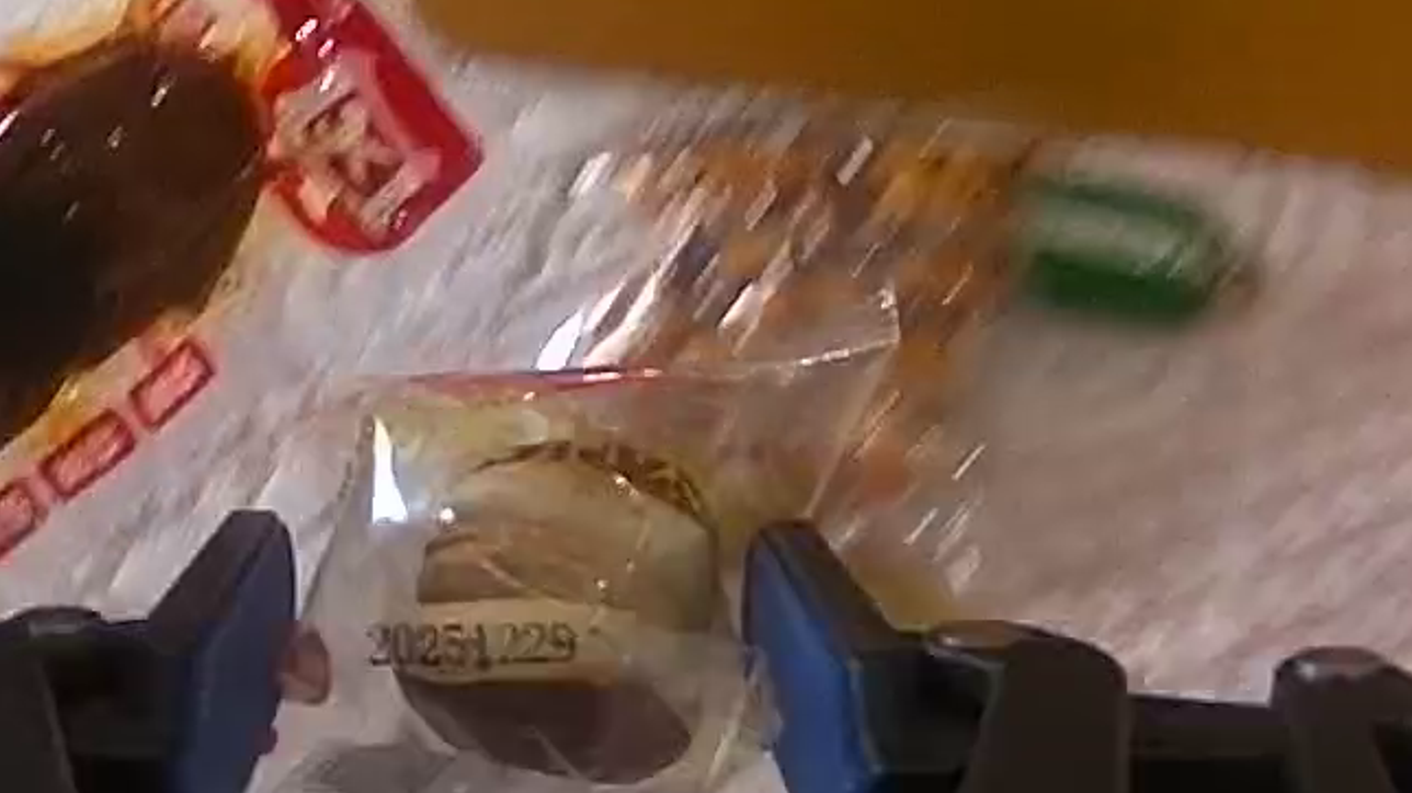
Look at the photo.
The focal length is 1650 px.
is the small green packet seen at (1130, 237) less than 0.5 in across No
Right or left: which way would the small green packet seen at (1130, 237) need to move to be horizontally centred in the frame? left
